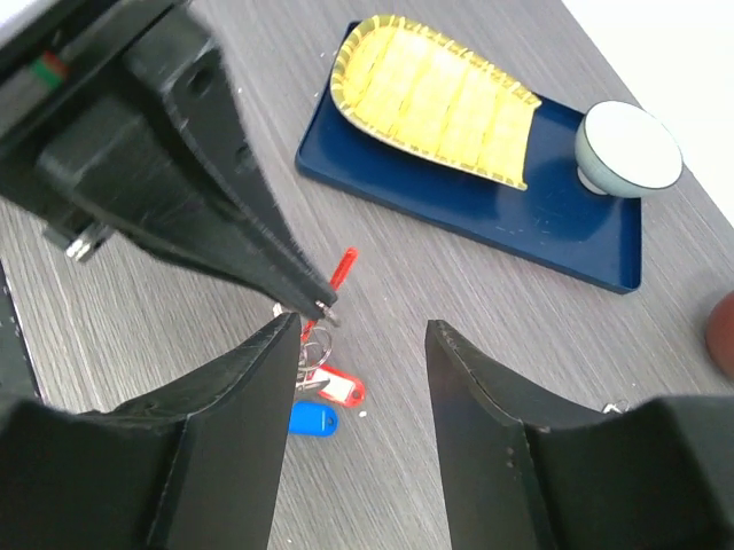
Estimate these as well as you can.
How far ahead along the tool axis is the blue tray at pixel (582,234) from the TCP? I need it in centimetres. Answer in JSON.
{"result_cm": 24.6}
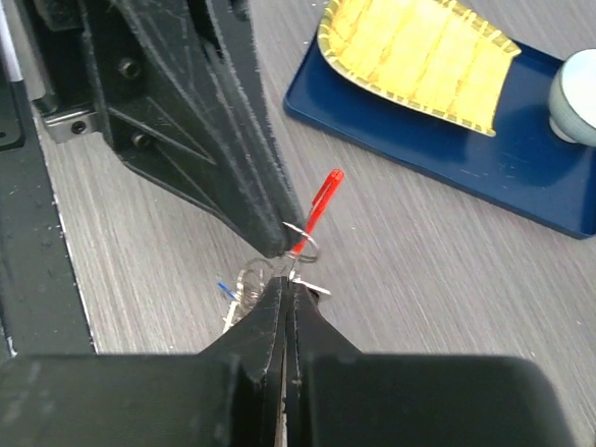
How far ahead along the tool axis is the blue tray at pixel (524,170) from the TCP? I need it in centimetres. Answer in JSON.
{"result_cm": 25.8}
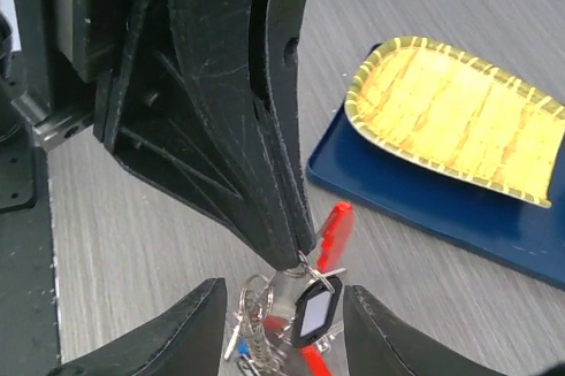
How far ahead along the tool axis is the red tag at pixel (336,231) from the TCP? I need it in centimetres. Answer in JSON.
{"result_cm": 7.4}
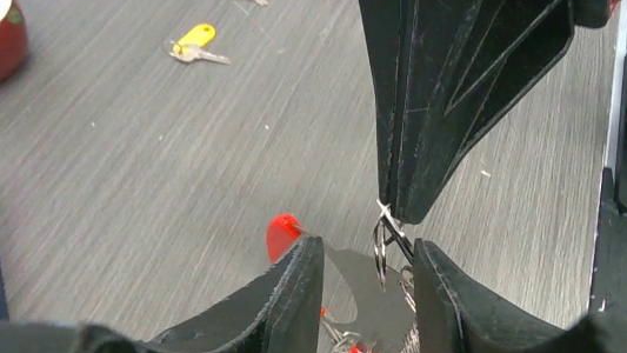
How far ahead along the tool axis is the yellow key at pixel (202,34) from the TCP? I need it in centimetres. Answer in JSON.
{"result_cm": 33.3}
